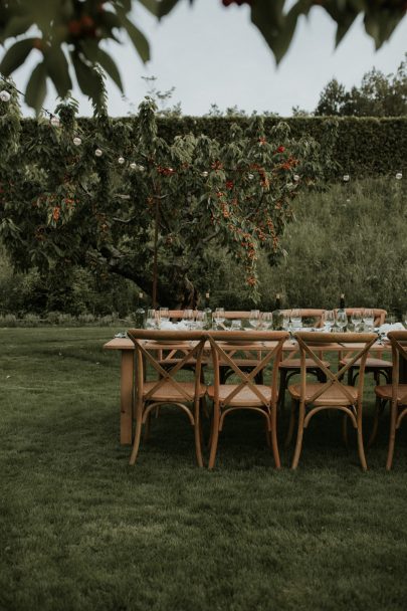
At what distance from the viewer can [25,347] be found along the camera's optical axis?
34.4 ft

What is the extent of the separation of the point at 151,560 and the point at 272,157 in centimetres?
717

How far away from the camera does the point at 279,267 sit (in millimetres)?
14836

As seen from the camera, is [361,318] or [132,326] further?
[132,326]

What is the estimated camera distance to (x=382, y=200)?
18.2 m

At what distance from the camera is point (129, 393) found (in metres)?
5.07

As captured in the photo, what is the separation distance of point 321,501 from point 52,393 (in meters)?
4.20

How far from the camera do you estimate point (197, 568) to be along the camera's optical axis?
2984 millimetres

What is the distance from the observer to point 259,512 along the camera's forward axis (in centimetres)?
369

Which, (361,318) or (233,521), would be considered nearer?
(233,521)

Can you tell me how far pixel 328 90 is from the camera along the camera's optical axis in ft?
112

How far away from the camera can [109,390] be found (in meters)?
7.53

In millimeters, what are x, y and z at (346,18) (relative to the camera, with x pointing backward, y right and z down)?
(-1382, 297, -597)

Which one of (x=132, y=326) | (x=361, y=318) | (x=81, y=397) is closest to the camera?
(x=361, y=318)

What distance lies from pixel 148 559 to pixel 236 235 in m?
5.74

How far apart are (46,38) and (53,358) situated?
339 inches

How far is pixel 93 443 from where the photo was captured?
5.20m

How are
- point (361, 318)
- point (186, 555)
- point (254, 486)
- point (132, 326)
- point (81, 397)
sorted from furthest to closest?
point (132, 326), point (81, 397), point (361, 318), point (254, 486), point (186, 555)

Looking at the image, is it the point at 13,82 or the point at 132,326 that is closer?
the point at 13,82

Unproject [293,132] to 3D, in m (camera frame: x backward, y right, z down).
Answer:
(-19.42, 2.64, -5.07)

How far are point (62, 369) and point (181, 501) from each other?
5.31 meters

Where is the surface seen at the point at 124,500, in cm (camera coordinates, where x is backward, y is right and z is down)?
(-387, -46, 114)

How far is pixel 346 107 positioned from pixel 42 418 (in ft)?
96.7
